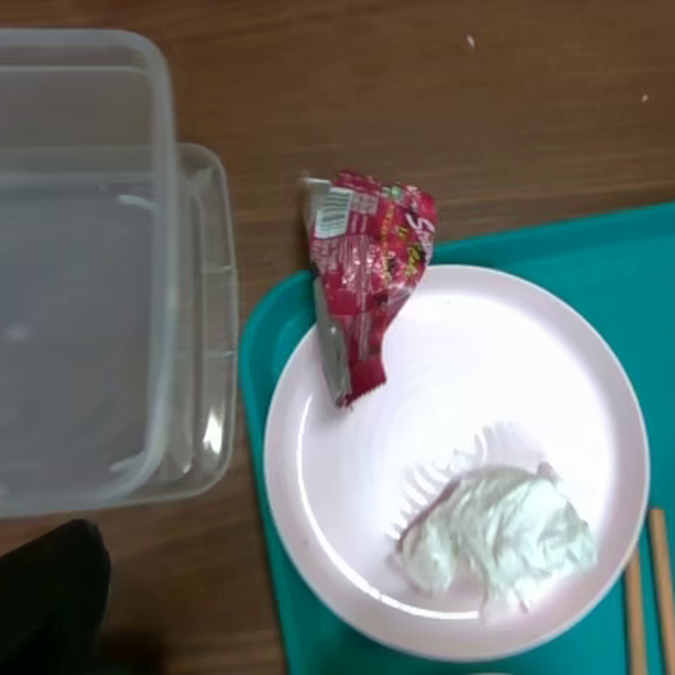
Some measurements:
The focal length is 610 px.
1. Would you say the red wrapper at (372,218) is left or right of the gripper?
Left.
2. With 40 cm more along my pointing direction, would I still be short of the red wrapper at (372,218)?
No.
